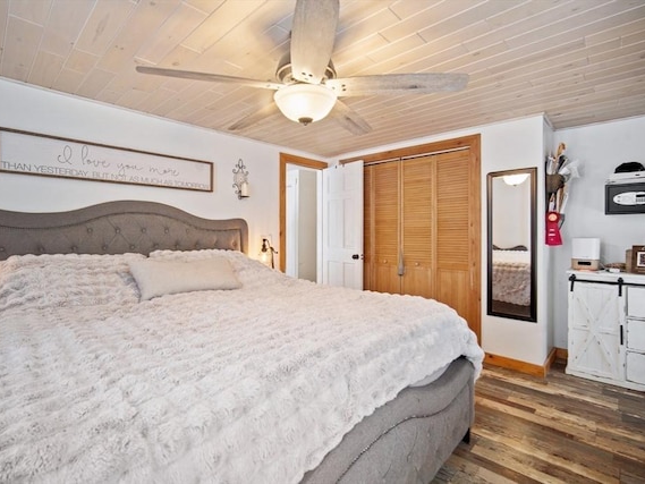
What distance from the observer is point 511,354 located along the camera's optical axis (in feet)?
10.5

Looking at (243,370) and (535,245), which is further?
(535,245)

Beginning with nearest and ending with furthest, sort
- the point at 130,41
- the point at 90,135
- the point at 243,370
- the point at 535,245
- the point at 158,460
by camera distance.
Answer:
the point at 158,460 < the point at 243,370 < the point at 130,41 < the point at 90,135 < the point at 535,245

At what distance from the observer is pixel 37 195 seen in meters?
2.34

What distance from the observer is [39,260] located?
2.06 metres

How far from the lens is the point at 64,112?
2.44 meters

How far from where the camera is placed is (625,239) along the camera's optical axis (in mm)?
3140

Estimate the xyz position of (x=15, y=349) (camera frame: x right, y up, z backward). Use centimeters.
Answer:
(-109, -38, -115)

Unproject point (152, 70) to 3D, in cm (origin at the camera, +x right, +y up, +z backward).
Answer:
(-81, 81, -156)

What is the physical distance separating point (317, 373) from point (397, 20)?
164 centimetres

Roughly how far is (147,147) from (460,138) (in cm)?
301

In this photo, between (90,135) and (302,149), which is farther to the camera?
(302,149)

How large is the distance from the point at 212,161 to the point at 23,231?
164 cm

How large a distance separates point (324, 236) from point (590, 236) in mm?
2831

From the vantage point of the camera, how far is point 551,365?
10.7 ft

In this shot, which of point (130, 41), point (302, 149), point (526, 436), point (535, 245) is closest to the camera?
point (130, 41)

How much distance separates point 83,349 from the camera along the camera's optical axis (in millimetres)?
1160

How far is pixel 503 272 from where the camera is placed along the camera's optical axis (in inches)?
127

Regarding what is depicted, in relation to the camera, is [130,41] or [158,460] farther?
[130,41]

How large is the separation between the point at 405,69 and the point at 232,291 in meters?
1.86

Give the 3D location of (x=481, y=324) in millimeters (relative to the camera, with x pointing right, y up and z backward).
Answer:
(1577, -825, -3368)

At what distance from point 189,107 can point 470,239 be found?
290 cm

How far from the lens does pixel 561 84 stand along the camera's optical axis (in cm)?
235
